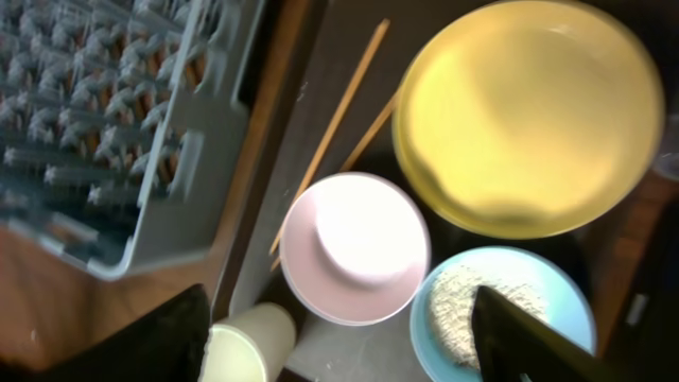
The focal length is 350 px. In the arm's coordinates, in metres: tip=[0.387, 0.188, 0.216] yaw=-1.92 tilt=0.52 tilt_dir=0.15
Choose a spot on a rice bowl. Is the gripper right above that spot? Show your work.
Rice bowl: at (454, 310)
Where the gripper would land: (401, 234)
Offset right in the picture ≈ 0.044 m
Offset up in the picture ≈ -0.060 m
Picture right, in the arm's axes = (cos(yaw), sin(yaw)) = (cos(-1.92), sin(-1.92)) = (-0.342, -0.940)
Picture up, in the arm's axes = (-sin(yaw), cos(yaw)) = (0.940, -0.342)
Move = offset right · picture right + offset up · picture up = 0.044 · (-0.342, -0.940) + (-0.060) · (0.940, -0.342) = (-0.071, -0.021) m
Goal = tip + move = (0.387, 0.188) + (-0.071, -0.021) = (0.316, 0.167) m
Distance to move = √((-0.071)² + (-0.021)²) = 0.074 m
Lined up (within 0.02 m)? 0.074 ≥ 0.02, so no
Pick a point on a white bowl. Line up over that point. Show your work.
White bowl: at (355, 245)
Where the gripper would land: (401, 234)
Offset right in the picture ≈ -0.042 m
Offset up in the picture ≈ -0.012 m
Picture right, in the arm's axes = (cos(yaw), sin(yaw)) = (cos(-1.92), sin(-1.92)) = (-0.342, -0.940)
Picture up, in the arm's axes = (-sin(yaw), cos(yaw)) = (0.940, -0.342)
Move = offset right · picture right + offset up · picture up = -0.042 · (-0.342, -0.940) + (-0.012) · (0.940, -0.342) = (0.003, 0.044) m
Goal = tip + move = (0.387, 0.188) + (0.003, 0.044) = (0.390, 0.232) m
Distance to move = √(0.003² + 0.044²) = 0.044 m
Lined up before the move (within 0.02 m)? 0.044 ≥ 0.02, so no
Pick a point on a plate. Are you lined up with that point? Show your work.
Plate: at (525, 113)
Where the gripper would land: (401, 234)
Offset right in the picture ≈ 0.099 m
Offset up in the picture ≈ 0.102 m
Picture right, in the arm's axes = (cos(yaw), sin(yaw)) = (cos(-1.92), sin(-1.92)) = (-0.342, -0.940)
Picture up, in the arm's axes = (-sin(yaw), cos(yaw)) = (0.940, -0.342)
Move = offset right · picture right + offset up · picture up = 0.099 · (-0.342, -0.940) + 0.102 · (0.940, -0.342) = (0.062, -0.128) m
Goal = tip + move = (0.387, 0.188) + (0.062, -0.128) = (0.449, 0.060) m
Distance to move = √(0.062² + (-0.128)²) = 0.142 m
Lined up (within 0.02 m)? 0.142 ≥ 0.02, so no
